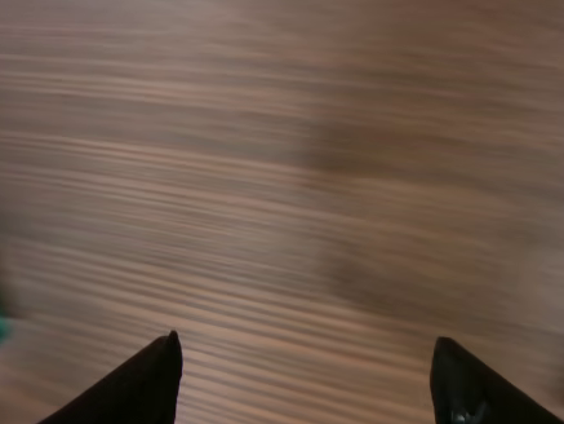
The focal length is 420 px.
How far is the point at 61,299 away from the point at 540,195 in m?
0.183

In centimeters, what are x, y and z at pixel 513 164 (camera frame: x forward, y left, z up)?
(9.6, -5.5, 1.1)

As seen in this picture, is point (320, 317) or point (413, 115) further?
point (320, 317)

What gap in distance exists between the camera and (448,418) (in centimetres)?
8.2

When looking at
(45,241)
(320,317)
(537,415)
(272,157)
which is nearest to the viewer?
(537,415)

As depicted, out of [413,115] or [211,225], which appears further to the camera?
[211,225]

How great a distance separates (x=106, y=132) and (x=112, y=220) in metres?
0.033

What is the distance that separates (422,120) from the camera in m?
0.098

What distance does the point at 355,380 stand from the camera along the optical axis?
0.492 feet

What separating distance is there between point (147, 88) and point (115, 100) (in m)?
0.012

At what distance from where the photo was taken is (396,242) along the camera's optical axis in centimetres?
11.6

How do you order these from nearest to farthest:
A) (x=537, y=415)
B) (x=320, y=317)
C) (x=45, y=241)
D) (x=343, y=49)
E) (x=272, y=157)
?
1. (x=537, y=415)
2. (x=343, y=49)
3. (x=272, y=157)
4. (x=320, y=317)
5. (x=45, y=241)

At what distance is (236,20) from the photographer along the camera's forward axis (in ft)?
0.329

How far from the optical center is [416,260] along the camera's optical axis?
0.117m

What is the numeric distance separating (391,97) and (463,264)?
0.166 feet

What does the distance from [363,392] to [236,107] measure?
11.0 cm

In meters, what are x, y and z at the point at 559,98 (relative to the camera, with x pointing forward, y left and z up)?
(0.086, -0.060, 0.024)

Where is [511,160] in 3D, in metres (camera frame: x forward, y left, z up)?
(0.095, -0.054, 0.012)

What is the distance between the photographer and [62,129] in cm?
13.5

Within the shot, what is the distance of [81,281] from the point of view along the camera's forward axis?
17.2cm

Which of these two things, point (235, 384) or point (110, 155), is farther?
point (235, 384)

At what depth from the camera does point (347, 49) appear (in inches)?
3.75

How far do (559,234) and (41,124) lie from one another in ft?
0.507
